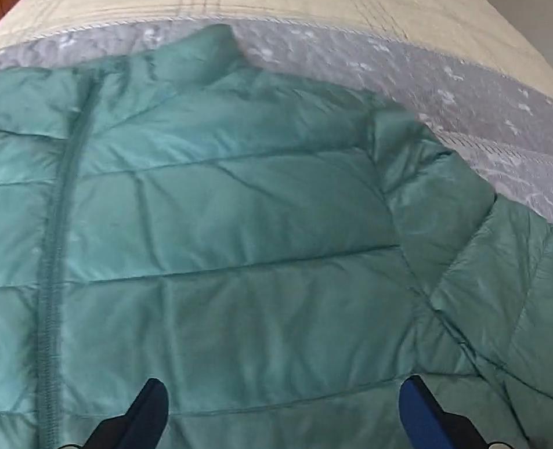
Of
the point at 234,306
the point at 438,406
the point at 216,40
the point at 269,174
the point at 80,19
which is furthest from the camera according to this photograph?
the point at 80,19

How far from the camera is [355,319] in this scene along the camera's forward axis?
0.444 feet

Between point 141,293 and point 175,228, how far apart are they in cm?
3.1

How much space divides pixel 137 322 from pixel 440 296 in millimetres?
128

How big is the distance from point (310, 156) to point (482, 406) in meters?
0.144

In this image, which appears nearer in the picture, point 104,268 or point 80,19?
point 104,268

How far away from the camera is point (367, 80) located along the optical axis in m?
0.278

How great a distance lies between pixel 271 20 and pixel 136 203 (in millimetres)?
261

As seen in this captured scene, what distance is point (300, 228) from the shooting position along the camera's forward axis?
153 millimetres

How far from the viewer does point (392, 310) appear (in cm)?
13.9

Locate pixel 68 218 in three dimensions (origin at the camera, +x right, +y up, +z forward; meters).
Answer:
(-0.094, 0.006, 0.143)

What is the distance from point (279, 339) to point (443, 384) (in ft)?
0.237

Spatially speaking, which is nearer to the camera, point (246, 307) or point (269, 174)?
point (246, 307)

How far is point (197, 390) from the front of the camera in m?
0.113

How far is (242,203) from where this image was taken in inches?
6.13

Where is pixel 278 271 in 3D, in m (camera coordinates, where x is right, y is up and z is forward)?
(0.001, -0.019, 0.141)

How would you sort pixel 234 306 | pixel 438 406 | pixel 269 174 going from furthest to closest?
1. pixel 269 174
2. pixel 234 306
3. pixel 438 406

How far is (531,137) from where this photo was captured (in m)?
0.304

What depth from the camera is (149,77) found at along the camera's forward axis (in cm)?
19.8

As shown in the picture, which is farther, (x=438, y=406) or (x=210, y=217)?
(x=210, y=217)

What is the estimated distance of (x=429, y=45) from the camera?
0.362 metres

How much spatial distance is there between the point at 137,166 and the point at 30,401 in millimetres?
115

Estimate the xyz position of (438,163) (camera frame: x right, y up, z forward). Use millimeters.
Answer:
(92, 38, 188)
